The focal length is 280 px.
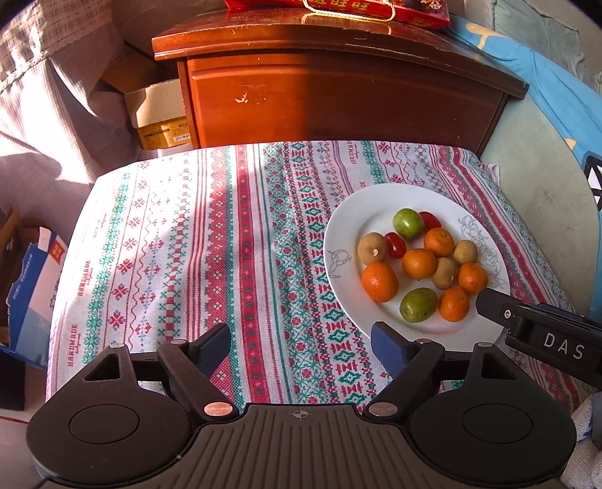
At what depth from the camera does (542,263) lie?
262 mm

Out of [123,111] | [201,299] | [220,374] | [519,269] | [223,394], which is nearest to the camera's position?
[223,394]

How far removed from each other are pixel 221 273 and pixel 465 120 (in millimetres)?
393

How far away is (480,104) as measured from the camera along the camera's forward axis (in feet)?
0.984

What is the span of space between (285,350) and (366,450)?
0.169 metres

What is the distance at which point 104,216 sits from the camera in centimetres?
26.7

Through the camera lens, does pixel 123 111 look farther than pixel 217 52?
Yes

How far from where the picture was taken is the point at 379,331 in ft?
0.423

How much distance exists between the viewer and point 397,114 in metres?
0.324

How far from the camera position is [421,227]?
0.257 m

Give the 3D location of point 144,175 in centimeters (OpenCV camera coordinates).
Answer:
(-19.6, -10.5, 29.8)

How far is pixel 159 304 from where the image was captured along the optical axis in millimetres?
216

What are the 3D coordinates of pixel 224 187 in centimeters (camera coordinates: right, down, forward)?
(-8.7, -8.2, 30.1)

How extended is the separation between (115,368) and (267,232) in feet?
0.666

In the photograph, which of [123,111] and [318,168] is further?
[123,111]

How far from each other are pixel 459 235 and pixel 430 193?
6.1cm

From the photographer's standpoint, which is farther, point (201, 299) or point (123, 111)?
point (123, 111)

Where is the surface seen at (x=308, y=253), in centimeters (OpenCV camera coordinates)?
(0.6, -0.6, 26.2)

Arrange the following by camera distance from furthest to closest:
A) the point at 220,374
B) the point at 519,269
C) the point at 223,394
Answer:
the point at 519,269
the point at 220,374
the point at 223,394

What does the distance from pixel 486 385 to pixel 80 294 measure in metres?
0.313

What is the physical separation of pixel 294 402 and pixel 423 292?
133 mm

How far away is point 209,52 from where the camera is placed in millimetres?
233

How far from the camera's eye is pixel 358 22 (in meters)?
0.265
